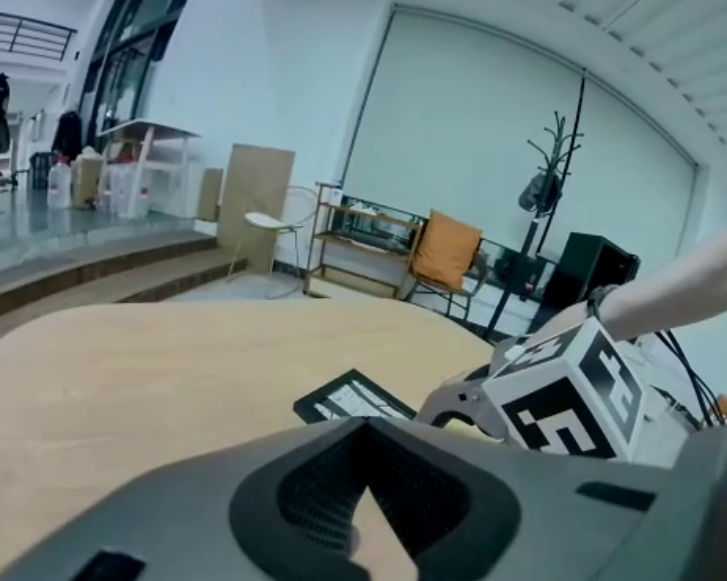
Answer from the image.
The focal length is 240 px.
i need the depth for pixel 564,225 167 centimeters.
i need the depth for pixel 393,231 195 centimeters.
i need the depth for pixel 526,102 145 centimeters.
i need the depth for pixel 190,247 158 centimeters.
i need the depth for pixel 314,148 168 centimeters.
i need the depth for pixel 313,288 168 centimeters.
